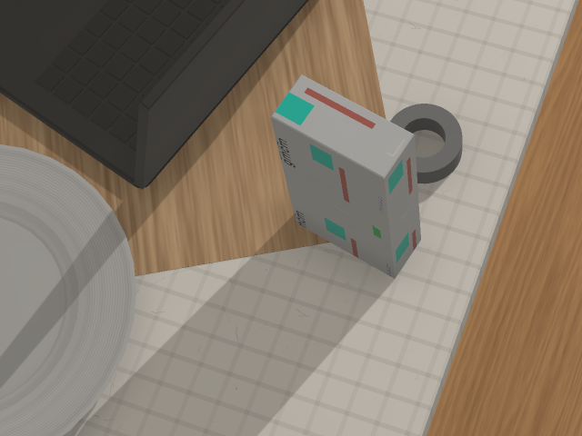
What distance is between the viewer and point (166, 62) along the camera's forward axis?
1.175 m

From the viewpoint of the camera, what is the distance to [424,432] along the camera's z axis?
3.476ft

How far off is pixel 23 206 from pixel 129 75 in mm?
128

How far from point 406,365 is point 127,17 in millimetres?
351

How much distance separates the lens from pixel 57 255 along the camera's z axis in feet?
3.695

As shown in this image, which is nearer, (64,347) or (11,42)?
(64,347)

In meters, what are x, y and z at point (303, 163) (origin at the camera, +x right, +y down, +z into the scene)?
(0.008, -0.036, 1.007)

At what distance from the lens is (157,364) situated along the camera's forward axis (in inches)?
42.93

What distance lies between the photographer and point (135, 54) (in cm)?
117.9

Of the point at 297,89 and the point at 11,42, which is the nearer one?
the point at 297,89

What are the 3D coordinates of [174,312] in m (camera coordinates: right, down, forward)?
(-0.083, 0.068, 1.105)

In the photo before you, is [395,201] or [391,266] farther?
[391,266]

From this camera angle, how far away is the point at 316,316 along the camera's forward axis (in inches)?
43.03

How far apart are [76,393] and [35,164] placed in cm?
18.3

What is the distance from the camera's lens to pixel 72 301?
1.110 m

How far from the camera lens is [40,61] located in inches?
46.73

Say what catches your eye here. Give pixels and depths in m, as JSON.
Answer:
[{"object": "box", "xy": [349, 174], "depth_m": 0.975}]

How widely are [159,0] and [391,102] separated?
0.199 m
